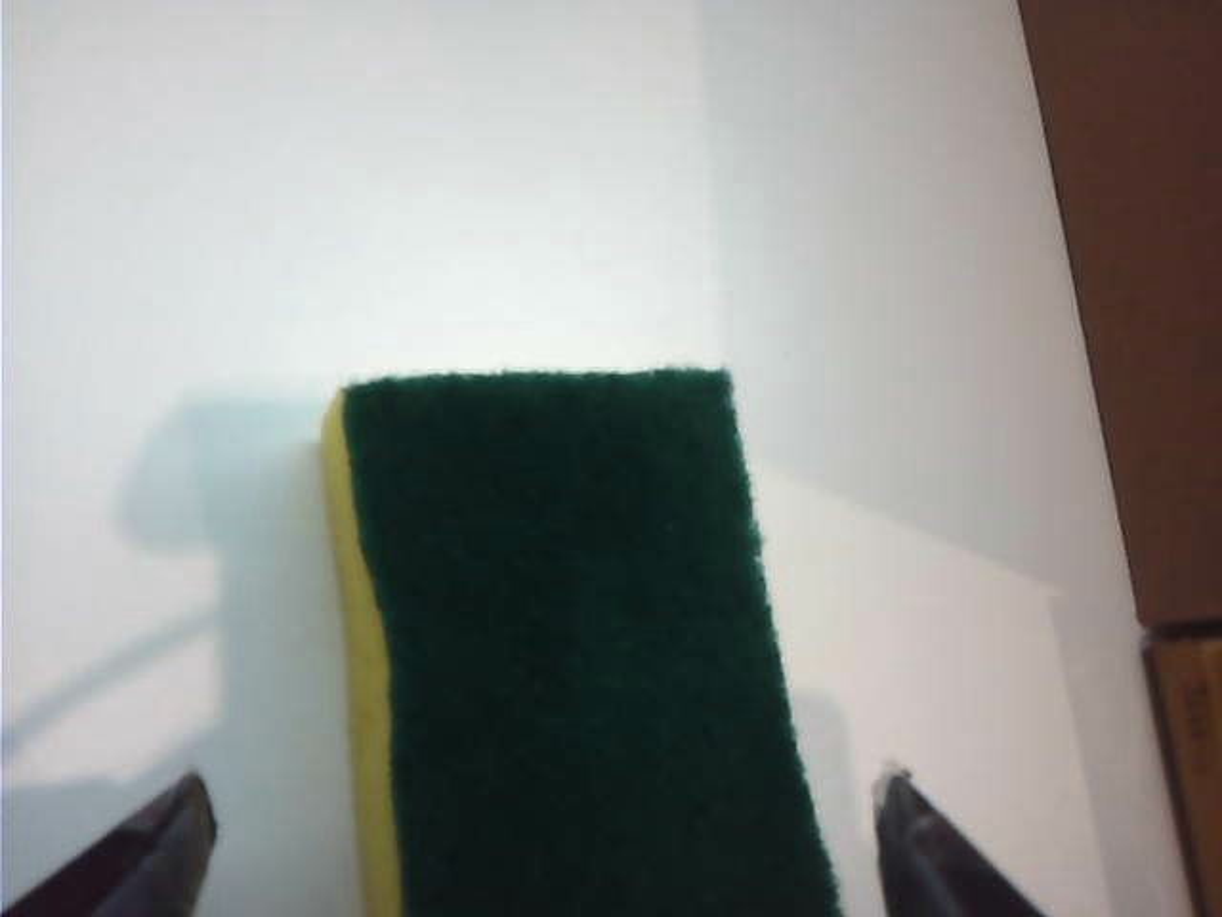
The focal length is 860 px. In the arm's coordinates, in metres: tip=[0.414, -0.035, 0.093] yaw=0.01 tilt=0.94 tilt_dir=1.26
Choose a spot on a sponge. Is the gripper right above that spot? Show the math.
Sponge: at (575, 746)
Where the gripper would land: (472, 804)
Offset right in the image ~ 0.015 m
Offset up in the image ~ 0.008 m
Image right, in the arm's axes = (cos(yaw), sin(yaw)) = (cos(0.01), sin(0.01)) = (1.000, 0.010)
Image up, in the arm's axes = (-sin(yaw), cos(yaw)) = (-0.010, 1.000)
Move = offset right * image right + offset up * image up = 0.015 * (1.000, 0.010) + 0.008 * (-0.010, 1.000) = (0.015, 0.008) m
Goal = tip + move = (0.414, -0.035) + (0.015, 0.008) = (0.429, -0.027) m
Length of the move = sqrt(0.015**2 + 0.008**2) = 0.017 m
Lined up (within 0.02 m)? 0.017 < 0.02, so yes
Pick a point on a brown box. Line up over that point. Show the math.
Brown box: at (1186, 667)
Where the gripper would land: (472, 804)
Offset right in the image ~ 0.184 m
Offset up in the image ~ 0.035 m
Image right, in the arm's axes = (cos(yaw), sin(yaw)) = (cos(0.01), sin(0.01)) = (1.000, 0.010)
Image up, in the arm's axes = (-sin(yaw), cos(yaw)) = (-0.010, 1.000)
Move = offset right * image right + offset up * image up = 0.184 * (1.000, 0.010) + 0.035 * (-0.010, 1.000) = (0.184, 0.037) m
Goal = tip + move = (0.414, -0.035) + (0.184, 0.037) = (0.598, 0.002) m
Length of the move = sqrt(0.184**2 + 0.037**2) = 0.188 m
Already lined up (within 0.02 m)? 0.188 >= 0.02, so no
